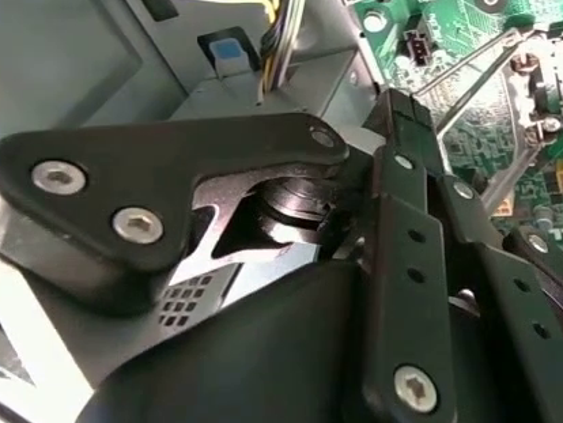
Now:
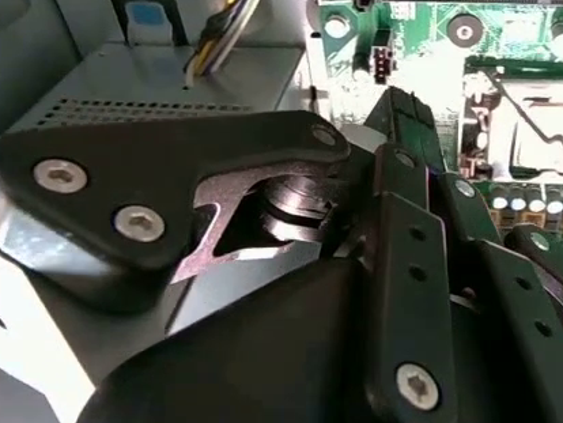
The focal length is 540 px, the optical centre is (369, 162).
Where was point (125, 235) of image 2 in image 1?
on the gripper
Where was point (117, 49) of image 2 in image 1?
[211, 84]
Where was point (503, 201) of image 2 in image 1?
out of view
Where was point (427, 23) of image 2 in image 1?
out of view
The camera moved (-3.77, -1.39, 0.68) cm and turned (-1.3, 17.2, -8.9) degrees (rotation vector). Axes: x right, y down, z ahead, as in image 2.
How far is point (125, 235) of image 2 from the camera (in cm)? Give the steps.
Same point in image 1: it moves with the camera, so can't triangulate
Depth ≈ 7.0 cm
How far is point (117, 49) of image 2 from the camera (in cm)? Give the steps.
Same point in image 1: (211, 84)
Lens distortion: small
Corrected for the turn = (211, 84) rotated by (1.3, -17.2, 8.9) degrees = (29, 18)
Parallax in x = 29 - 117 = -88 px
Pixels from centre = 29 - 369 = -340 px
Depth = (focal length × move right - pixels from centre × move ahead) / parallax = (540 × (-3.77) - (-340) × 0.68) / (-88) = (-2035.8 - (-231.2)) / (-88) = -1804.6 / (-88) = 20.5 cm
